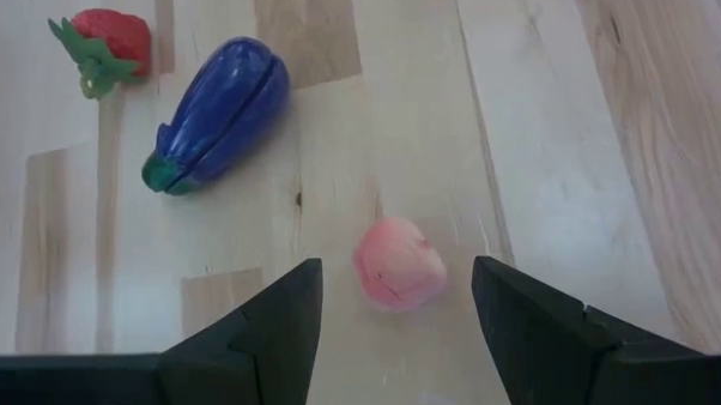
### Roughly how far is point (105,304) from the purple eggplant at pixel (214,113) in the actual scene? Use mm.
The purple eggplant at pixel (214,113) lies at a distance from point (105,304) of about 101mm.

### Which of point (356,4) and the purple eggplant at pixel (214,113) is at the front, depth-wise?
Of point (356,4) and the purple eggplant at pixel (214,113), the one in front from the camera's view is the purple eggplant at pixel (214,113).

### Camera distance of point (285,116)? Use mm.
Looking through the camera, point (285,116) is about 171mm away.

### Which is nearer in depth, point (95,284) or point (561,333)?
In the depth comparison of point (95,284) and point (561,333), the closer one is point (561,333).

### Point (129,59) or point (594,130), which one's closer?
Of point (594,130) and point (129,59), nearest the camera position is point (594,130).

